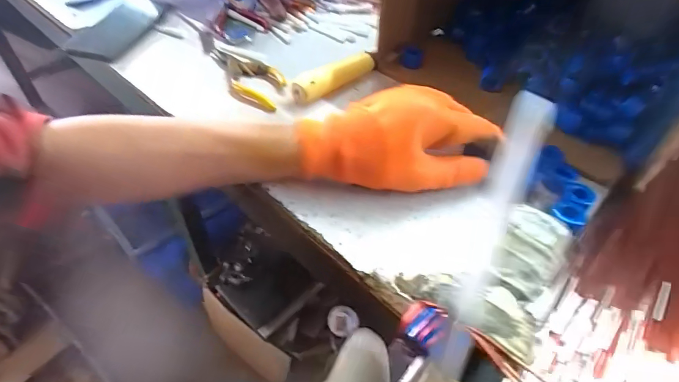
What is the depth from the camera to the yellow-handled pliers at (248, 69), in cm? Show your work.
Opposite edges: (211, 52), (283, 88)
Actual size parallel to the image plane ~ 10.0 cm
Size in pixels = sqrt((283 - 211)**2 + (88 - 52)**2) = 80 px
Focal length ~ 400 px
Depth = focal length * actual size / size in pixels = 400 * 10.0 / 80 = 50.0 cm
